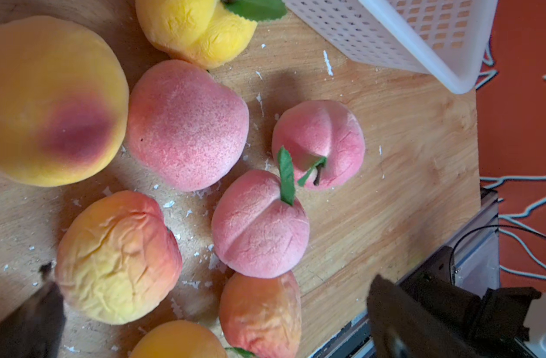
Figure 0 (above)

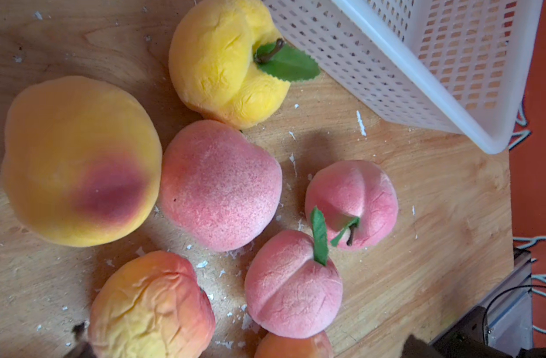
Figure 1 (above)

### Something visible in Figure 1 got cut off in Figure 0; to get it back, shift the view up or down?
up

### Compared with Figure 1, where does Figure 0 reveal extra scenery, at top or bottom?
bottom

